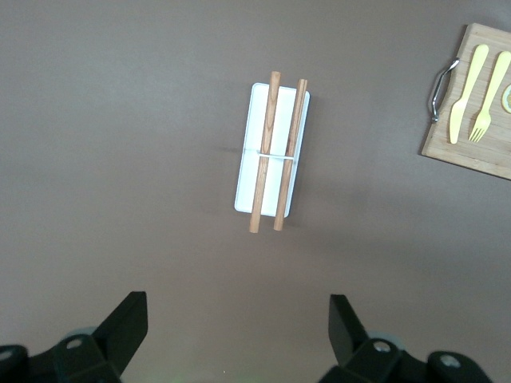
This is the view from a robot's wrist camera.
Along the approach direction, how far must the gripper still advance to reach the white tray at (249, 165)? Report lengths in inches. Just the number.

16.7

